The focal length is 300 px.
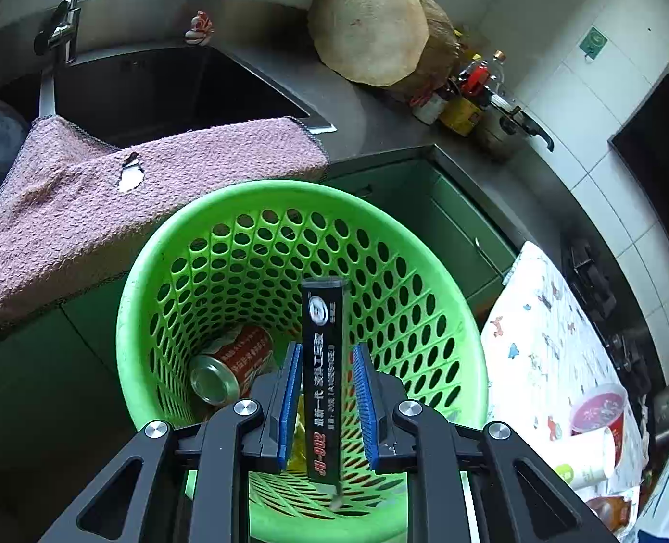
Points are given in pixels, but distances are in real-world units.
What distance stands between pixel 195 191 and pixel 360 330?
23.4 centimetres

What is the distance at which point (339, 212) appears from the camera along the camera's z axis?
265 millimetres

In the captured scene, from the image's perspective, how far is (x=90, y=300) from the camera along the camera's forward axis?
0.612 feet

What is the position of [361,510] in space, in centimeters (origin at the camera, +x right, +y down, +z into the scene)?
(1.8, 15.3, 14.4)

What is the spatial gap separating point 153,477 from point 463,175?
670 millimetres

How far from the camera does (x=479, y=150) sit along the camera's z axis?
0.76 meters

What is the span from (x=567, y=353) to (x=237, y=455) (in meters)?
0.48

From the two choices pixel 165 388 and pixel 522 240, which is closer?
pixel 165 388

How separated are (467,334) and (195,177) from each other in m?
0.28

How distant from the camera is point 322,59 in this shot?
24.16 inches

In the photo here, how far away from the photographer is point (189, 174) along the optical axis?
0.23m

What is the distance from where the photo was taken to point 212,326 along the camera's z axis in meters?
0.32

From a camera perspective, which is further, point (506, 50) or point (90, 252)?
point (506, 50)

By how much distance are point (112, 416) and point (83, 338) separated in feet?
0.86

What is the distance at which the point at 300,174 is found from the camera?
303 millimetres

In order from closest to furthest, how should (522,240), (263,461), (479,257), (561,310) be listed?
(263,461) → (561,310) → (522,240) → (479,257)

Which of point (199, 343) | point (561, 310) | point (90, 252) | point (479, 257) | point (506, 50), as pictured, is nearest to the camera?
point (90, 252)

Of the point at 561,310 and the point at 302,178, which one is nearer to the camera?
the point at 302,178

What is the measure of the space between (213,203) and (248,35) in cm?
64.4

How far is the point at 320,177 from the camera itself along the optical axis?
33.6cm

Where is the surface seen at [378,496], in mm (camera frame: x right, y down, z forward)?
(30, 148, 153)

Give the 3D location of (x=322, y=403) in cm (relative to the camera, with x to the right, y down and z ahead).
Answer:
(-0.5, 6.1, 12.8)

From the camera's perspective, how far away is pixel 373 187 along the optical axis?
53.8 centimetres
